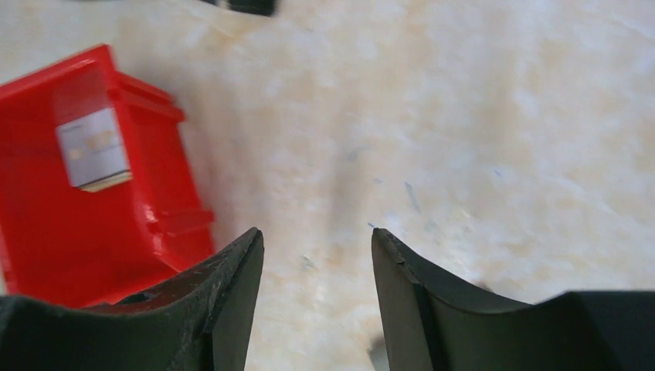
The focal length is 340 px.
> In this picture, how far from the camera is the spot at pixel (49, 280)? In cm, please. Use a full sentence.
The depth of the spot at pixel (49, 280) is 23.2 cm.
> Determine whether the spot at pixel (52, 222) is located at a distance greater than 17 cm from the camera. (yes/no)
Yes
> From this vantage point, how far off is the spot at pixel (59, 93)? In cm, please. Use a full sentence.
The picture puts the spot at pixel (59, 93) at a depth of 23.4 cm.
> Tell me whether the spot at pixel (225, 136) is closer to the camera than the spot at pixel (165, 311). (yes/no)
No
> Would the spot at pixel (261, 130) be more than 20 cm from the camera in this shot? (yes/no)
Yes
